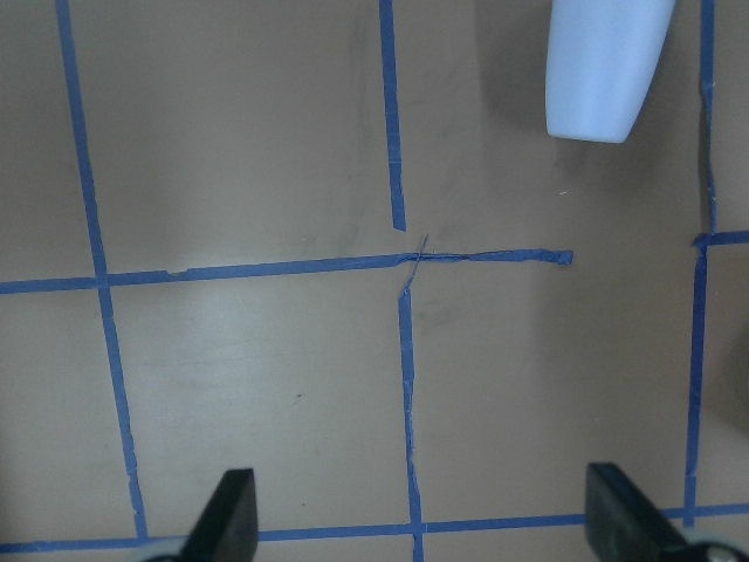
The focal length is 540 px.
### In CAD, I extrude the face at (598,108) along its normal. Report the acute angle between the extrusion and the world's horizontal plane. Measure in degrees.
76 deg

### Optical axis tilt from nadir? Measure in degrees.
10 deg

